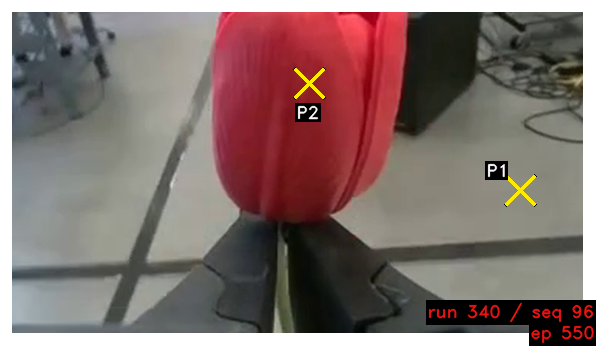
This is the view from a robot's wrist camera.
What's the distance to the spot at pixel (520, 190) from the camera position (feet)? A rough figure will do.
Approximately 7 ft
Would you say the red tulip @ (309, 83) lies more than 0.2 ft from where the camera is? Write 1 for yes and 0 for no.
1
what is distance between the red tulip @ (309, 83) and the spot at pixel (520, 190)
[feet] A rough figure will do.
Approximately 7 ft
